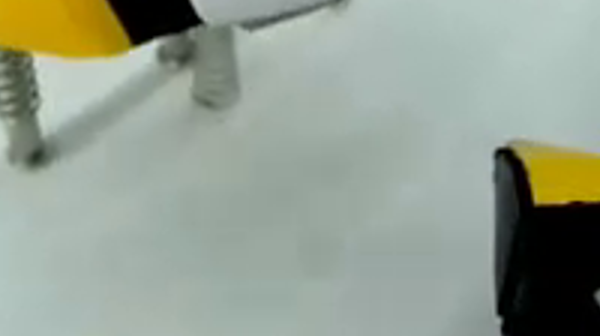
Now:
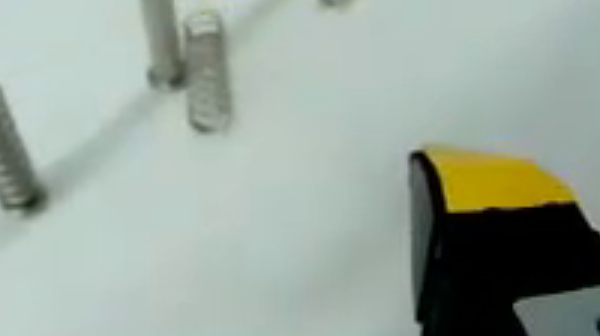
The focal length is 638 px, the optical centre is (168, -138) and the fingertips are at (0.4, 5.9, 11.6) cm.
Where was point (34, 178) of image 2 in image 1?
[41, 135]
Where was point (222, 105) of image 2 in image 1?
[230, 84]
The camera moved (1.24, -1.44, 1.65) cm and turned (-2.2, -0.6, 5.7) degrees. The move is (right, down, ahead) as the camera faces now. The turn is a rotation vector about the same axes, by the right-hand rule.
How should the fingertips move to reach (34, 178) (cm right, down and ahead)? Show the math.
Match in image 1: (41, 135)
Lens distortion: too large to triangulate
Estimated depth ≈ 18.6 cm
Right of the camera ≈ -4.4 cm
Down from the camera ≈ 10.3 cm
From the fingertips = (right, down, depth) − fingertips = (-4.4, 10.3, 18.6) − (0.4, 5.9, 11.6) = (-4.8, 4.4, 7.0) cm
If I closed now, would that point be between the fingertips? no
